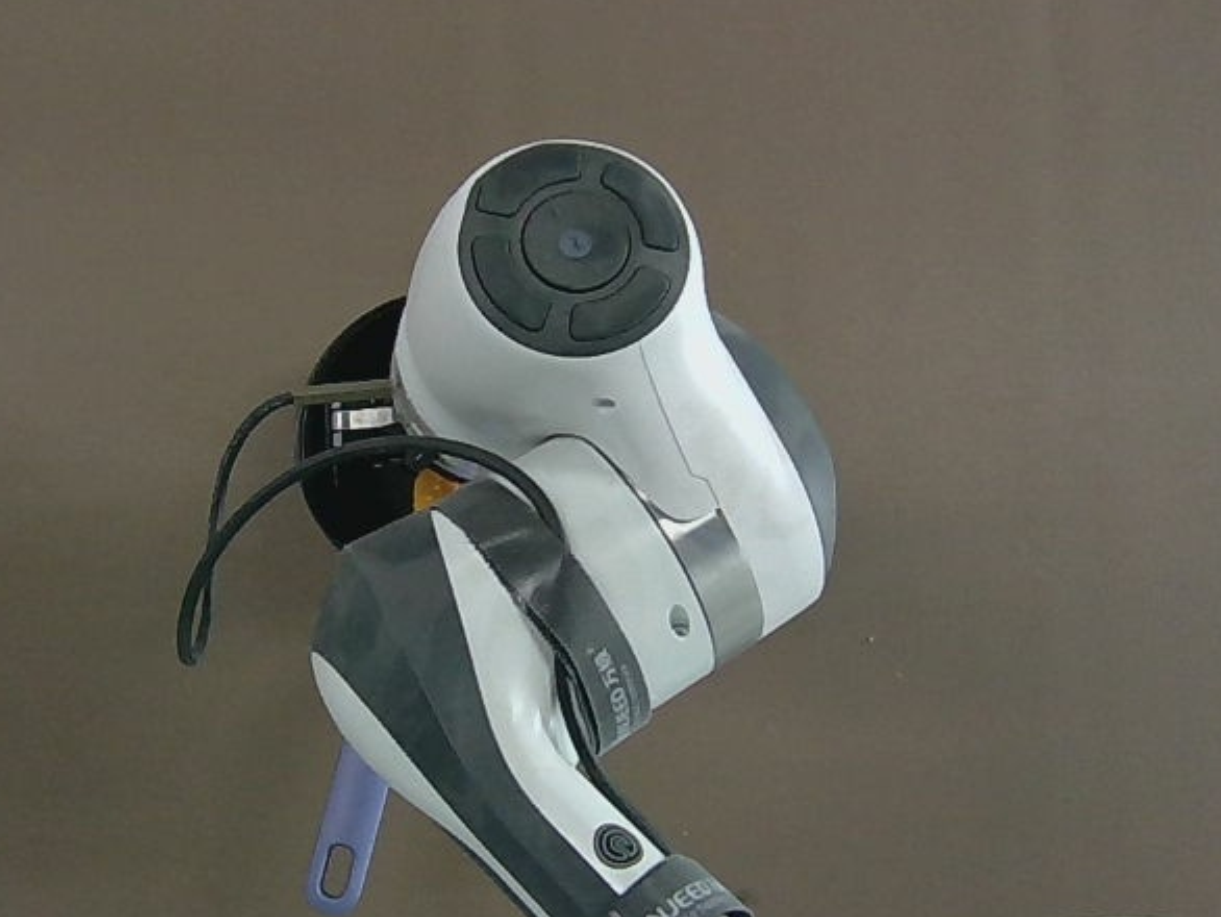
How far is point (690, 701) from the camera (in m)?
0.846
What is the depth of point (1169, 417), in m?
0.865
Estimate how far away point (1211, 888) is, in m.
0.836
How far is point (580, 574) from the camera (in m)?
0.434
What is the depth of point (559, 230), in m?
0.418
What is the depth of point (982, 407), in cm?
86.9
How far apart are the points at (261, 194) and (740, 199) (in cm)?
29.5
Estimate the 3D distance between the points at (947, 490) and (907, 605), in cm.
7.4
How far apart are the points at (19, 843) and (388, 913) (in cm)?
22.1
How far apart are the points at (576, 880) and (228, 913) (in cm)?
48.6
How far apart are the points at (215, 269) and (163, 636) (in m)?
0.227
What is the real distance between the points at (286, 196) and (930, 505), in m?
0.434
